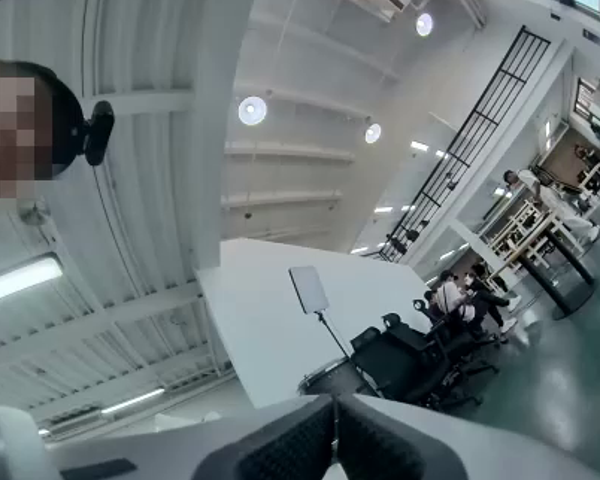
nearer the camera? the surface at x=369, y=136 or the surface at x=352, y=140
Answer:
The surface at x=369, y=136.
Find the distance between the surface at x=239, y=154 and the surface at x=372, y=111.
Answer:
4.05 m.
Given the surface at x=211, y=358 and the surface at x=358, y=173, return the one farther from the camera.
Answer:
The surface at x=358, y=173.
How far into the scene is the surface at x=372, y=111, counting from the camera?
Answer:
6.36 m.
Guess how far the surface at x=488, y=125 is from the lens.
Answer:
4.12 m.
